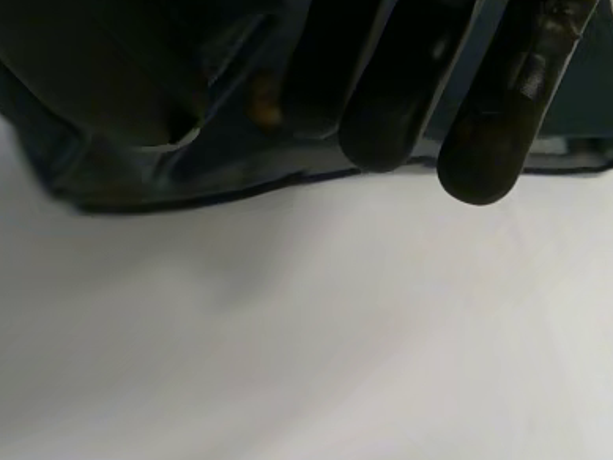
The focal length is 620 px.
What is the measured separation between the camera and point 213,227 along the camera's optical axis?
0.704 feet

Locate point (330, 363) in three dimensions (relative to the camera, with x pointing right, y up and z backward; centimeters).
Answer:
(0.8, -4.8, -23.1)

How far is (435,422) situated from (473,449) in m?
0.02

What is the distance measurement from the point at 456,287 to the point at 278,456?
0.350 feet

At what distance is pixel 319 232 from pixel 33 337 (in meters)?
0.11

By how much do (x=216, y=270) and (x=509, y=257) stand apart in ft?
0.49

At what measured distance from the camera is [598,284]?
1.063 feet

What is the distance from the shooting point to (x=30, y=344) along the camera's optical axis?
0.18 meters

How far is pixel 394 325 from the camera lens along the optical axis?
9.83 inches

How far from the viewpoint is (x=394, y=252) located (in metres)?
0.26

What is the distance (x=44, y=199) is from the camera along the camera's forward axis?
0.612 feet

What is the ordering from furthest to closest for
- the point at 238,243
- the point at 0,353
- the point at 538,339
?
the point at 538,339 > the point at 238,243 > the point at 0,353

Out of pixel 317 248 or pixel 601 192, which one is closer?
pixel 317 248

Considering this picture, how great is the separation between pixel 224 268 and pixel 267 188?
0.03 meters

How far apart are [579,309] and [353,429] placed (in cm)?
14.7

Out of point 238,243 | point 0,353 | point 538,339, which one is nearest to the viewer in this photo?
point 0,353

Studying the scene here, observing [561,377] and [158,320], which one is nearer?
[158,320]

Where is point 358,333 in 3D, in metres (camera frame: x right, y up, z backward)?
(0.019, -0.039, -0.239)

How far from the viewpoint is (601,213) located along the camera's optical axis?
1.104 ft

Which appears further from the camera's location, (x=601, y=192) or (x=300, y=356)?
(x=601, y=192)

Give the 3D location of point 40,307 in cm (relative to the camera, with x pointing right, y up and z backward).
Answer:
(-7.8, -2.3, -18.1)

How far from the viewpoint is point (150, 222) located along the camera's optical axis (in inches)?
7.98

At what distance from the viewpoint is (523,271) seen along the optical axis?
29.6 centimetres
